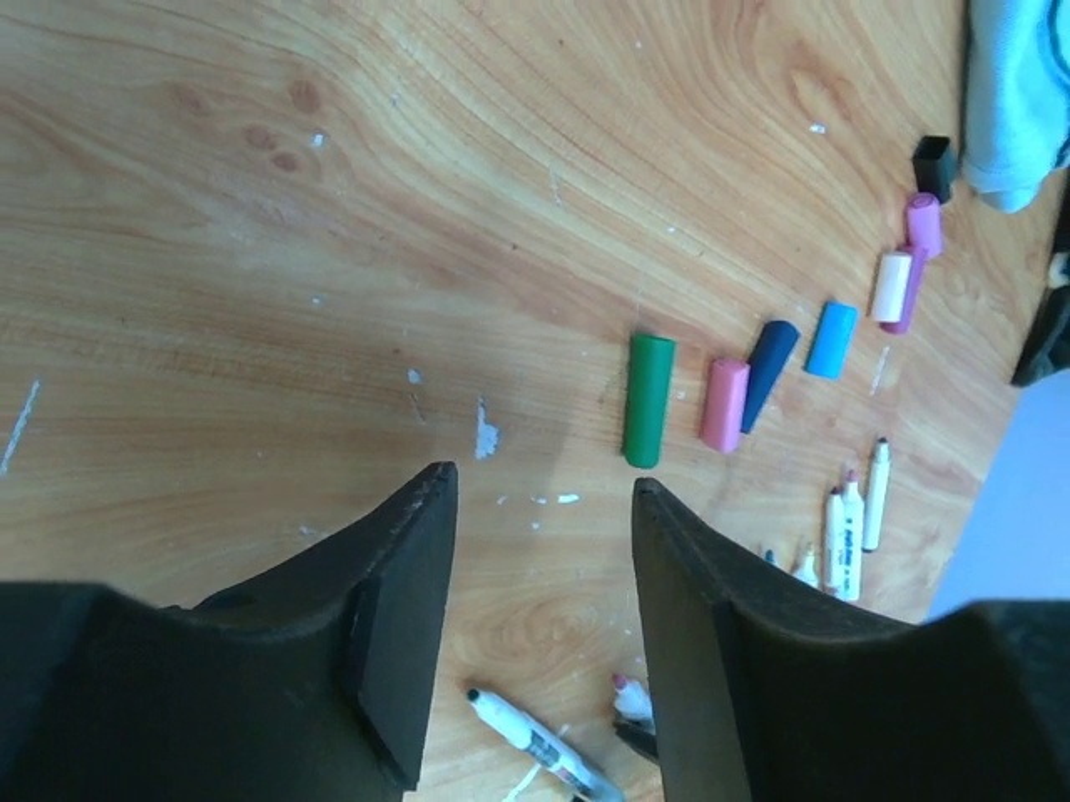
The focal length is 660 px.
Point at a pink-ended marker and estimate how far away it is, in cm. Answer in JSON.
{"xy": [726, 391], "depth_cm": 21.9}
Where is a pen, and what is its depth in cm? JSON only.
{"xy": [881, 455], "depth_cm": 36.1}
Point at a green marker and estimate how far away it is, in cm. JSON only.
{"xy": [652, 351], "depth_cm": 18.6}
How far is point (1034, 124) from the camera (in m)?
0.29
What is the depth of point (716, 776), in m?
0.08
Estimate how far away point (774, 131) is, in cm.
20.6
